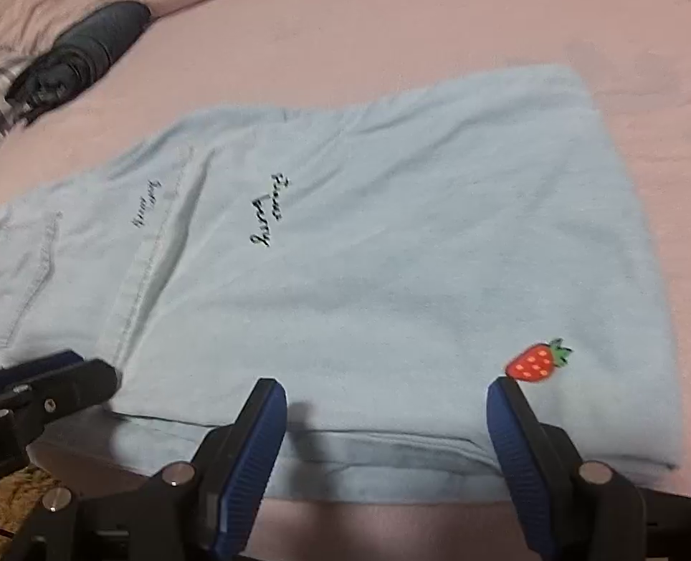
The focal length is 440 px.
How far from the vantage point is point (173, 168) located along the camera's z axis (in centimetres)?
24.4

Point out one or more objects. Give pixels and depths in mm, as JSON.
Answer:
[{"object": "rolled dark garment", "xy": [86, 49], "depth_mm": 497}]

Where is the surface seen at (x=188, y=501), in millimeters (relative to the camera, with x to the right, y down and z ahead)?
(-30, 41, 72)

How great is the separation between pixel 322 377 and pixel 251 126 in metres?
0.157

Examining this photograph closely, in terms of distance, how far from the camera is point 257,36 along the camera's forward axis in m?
0.393

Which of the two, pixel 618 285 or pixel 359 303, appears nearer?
pixel 618 285

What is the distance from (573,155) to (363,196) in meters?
0.087

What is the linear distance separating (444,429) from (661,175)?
0.479 ft

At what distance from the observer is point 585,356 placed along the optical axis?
118mm

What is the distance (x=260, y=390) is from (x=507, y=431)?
2.47 inches

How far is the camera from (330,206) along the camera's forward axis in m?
0.184

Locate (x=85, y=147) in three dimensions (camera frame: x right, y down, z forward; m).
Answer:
(-0.267, -0.133, 0.379)

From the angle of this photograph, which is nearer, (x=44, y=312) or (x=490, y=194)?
(x=490, y=194)

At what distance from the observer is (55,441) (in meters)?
0.174

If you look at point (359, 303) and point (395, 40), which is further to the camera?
point (395, 40)

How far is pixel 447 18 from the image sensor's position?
0.298 meters

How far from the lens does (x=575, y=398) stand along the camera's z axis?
0.372 ft

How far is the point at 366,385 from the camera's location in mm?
139
